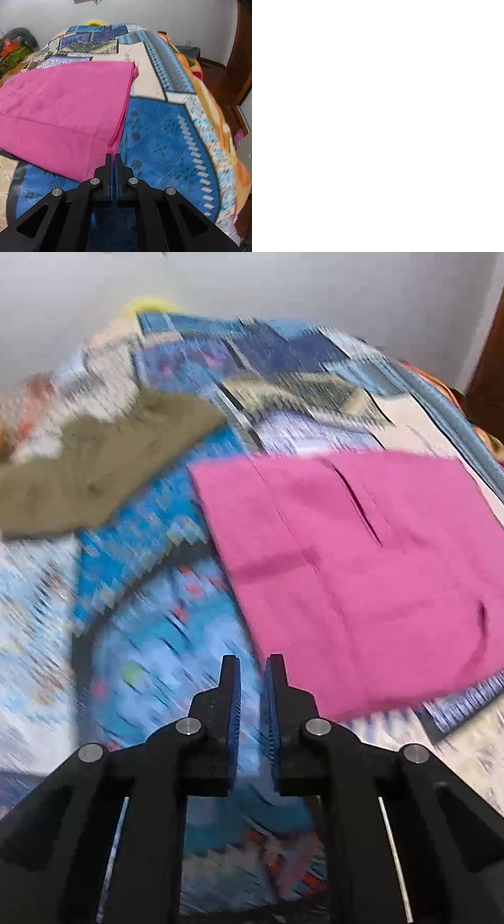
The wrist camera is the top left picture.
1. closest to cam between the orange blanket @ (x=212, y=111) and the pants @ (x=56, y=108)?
The pants
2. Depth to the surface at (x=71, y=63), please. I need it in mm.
Approx. 240 millimeters
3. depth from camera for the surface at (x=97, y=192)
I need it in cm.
Approx. 6.7 centimeters
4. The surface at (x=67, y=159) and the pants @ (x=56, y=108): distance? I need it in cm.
Approx. 8.6 centimeters
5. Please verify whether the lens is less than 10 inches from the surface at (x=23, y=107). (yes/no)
Yes
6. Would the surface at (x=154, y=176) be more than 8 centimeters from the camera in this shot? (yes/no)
Yes
